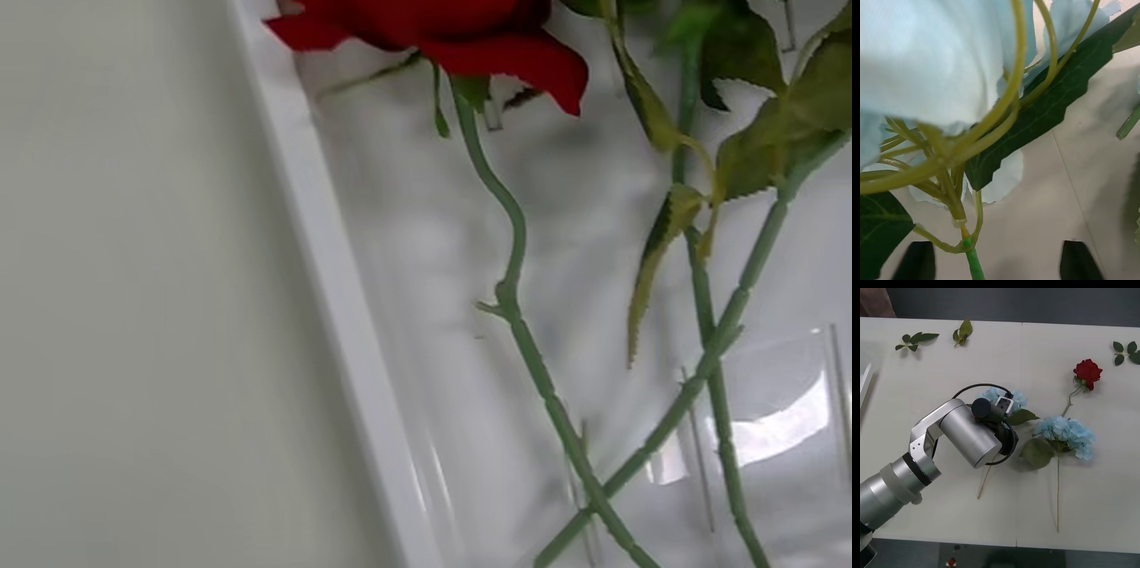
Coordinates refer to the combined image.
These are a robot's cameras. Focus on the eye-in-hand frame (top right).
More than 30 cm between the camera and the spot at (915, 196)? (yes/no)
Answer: No.
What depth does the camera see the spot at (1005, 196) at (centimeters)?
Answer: That's 13.0 cm.
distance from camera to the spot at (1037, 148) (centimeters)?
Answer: Estimated at 13.1 cm.
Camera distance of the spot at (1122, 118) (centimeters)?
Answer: The depth is 13.8 cm.
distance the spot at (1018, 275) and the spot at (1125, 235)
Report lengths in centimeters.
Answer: It comes to 7.0 cm.
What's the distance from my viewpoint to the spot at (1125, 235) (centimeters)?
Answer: Estimated at 14.3 cm.
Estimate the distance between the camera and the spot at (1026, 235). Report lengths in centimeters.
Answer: 13.4 cm, roughly.
